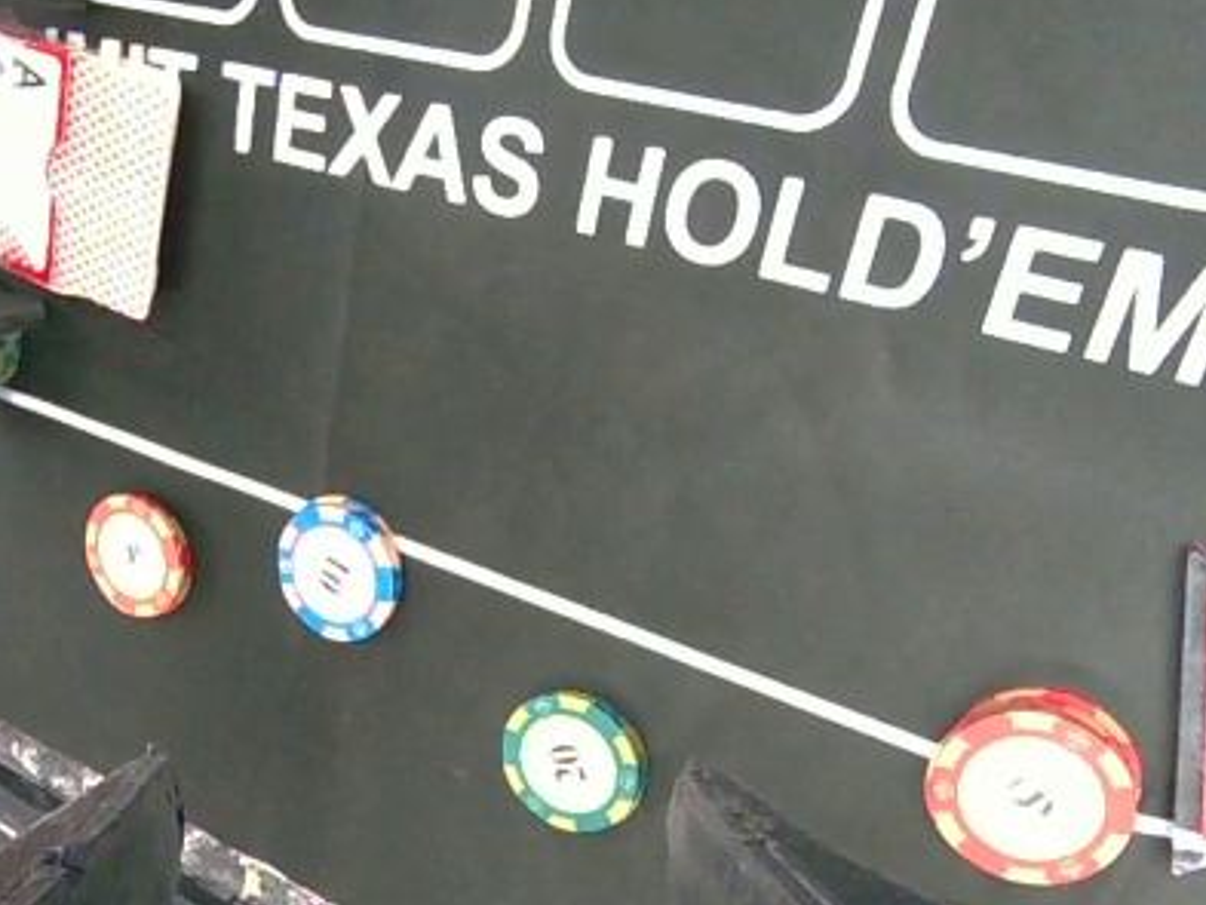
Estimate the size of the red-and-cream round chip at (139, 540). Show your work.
Physical size: about 4.1 cm
Opposite edges: (139, 495), (139, 618)
Apparent size = 618 - 495 = 123 px
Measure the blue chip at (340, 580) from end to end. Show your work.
Physical size: about 4.1 cm
Opposite edges: (340, 498), (340, 639)
Apparent size = 639 - 498 = 141 px
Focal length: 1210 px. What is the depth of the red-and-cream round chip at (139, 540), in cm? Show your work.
Depth = focal length * physical size / apparent size = 1210 * 4.1 / 123 = 40.3 cm
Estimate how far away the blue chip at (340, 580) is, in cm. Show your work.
Depth = focal length * physical size / apparent size = 1210 * 4.1 / 141 = 35.2 cm
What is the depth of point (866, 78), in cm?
24.6
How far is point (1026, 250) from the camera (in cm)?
24.1
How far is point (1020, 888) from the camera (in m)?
0.280
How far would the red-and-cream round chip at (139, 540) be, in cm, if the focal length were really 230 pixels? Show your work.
Depth = focal length * physical size / apparent size = 230 * 4.1 / 123 = 7.7 cm
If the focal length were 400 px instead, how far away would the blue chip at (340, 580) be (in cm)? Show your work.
Depth = focal length * physical size / apparent size = 400 * 4.1 / 141 = 11.6 cm
